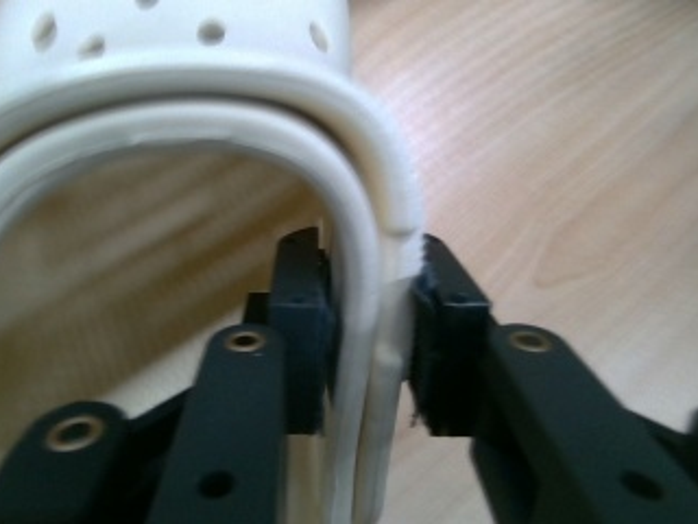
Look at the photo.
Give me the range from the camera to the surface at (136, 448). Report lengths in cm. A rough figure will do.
About 6 cm.
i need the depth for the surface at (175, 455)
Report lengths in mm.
Its depth is about 52 mm.
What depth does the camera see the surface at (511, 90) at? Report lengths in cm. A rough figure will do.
That's 21 cm.
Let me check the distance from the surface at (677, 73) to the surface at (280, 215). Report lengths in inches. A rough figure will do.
It comes to 8 in.
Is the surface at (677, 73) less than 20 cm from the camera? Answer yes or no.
no
